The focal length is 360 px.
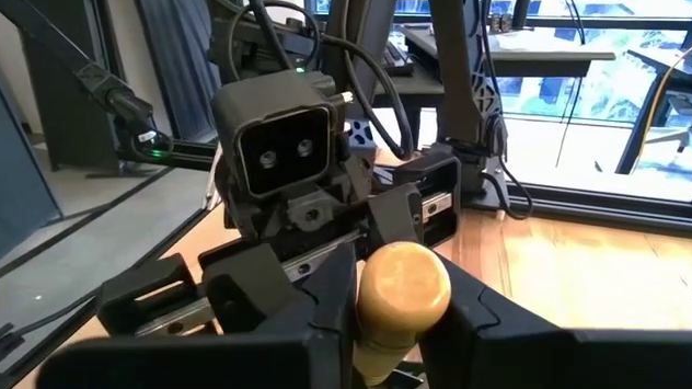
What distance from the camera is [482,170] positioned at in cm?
50.6

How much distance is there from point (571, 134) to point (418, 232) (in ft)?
11.11

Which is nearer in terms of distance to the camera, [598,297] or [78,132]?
[598,297]

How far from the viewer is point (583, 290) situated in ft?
1.26

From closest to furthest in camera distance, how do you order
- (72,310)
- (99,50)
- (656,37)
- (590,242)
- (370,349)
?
1. (370,349)
2. (72,310)
3. (590,242)
4. (99,50)
5. (656,37)

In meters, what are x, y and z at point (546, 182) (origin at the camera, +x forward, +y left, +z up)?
(0.564, -0.326, 0.019)

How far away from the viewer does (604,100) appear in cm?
293.1

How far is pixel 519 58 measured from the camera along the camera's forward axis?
0.88 meters

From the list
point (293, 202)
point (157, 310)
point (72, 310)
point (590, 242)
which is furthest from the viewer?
point (590, 242)

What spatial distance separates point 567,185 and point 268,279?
0.56 m

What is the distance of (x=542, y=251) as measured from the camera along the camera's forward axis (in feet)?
1.46

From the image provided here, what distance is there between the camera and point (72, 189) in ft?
7.78

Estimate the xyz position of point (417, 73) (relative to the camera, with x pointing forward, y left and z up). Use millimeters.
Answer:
(999, -204, 341)

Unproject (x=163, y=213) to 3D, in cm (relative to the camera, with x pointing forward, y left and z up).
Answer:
(210.9, 108.0, -11.1)

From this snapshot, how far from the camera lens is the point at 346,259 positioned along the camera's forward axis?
9.1 cm

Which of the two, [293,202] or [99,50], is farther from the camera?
[99,50]

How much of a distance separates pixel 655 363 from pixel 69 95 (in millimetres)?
3069

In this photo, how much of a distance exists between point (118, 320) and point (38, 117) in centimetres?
313.5

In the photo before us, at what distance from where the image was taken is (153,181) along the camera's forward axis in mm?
2486

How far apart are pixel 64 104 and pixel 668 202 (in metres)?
3.10

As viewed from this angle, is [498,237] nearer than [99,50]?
Yes

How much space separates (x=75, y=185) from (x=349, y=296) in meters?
2.98

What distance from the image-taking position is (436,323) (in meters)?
0.07
